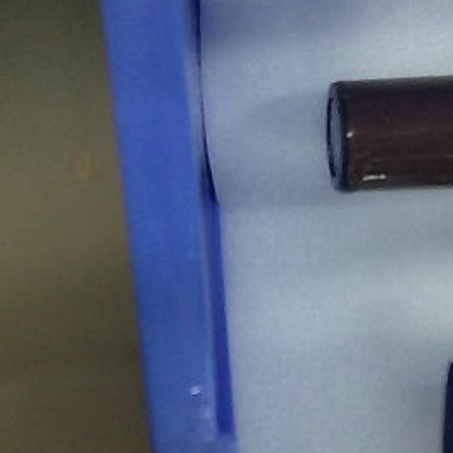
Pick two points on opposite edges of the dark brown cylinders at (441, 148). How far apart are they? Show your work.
True size ~ 2.8 cm
Edge pixels: (438, 77), (443, 187)
Size in pixels = sqrt((443 - 438)**2 + (187 - 77)**2) = 110 px
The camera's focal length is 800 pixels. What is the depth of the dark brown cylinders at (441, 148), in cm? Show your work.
Depth = focal length * true size / size in pixels = 800 * 2.8 / 110 = 20.4 cm
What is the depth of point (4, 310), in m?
0.275
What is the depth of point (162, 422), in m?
0.124
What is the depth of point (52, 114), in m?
0.258
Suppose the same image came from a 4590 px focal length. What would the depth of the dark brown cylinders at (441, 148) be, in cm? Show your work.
Depth = focal length * true size / size in pixels = 4590 * 2.8 / 110 = 116.8 cm
